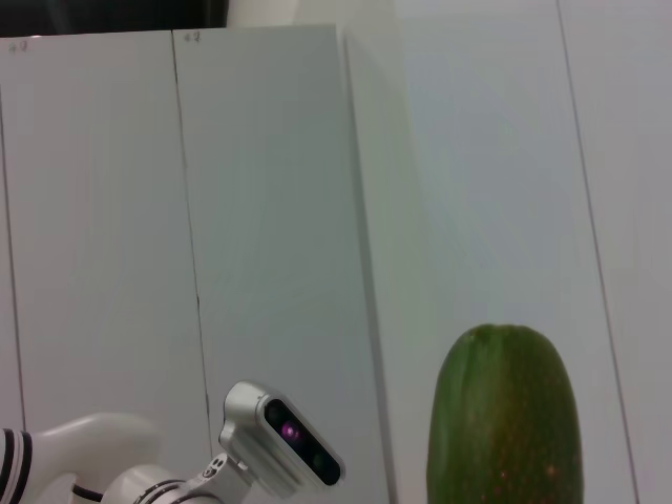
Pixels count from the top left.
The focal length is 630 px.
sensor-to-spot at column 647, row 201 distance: 502 millimetres
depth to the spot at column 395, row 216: 1093 millimetres
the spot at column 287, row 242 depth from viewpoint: 1303 millimetres
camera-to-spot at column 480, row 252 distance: 787 millimetres
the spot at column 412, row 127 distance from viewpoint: 962 millimetres
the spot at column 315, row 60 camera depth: 1319 millimetres
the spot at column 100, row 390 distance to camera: 1248 millimetres
